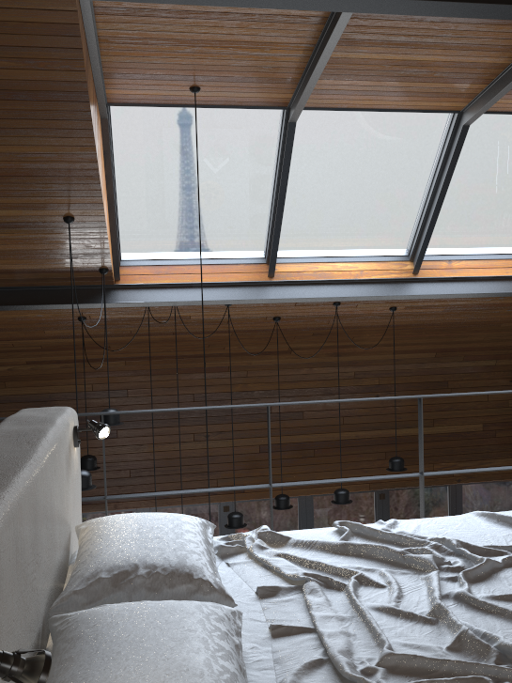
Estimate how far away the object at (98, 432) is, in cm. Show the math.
Edge pixels: (75, 434), (110, 428)
Real size ≈ 13.8 cm
Apparent size = √((110 − 75)² + (434 − 428)²) = 36 px
Focal length ≈ 830 px
Depth = focal length × real size / apparent size = 830 × 13.8 / 36 = 318.2 cm
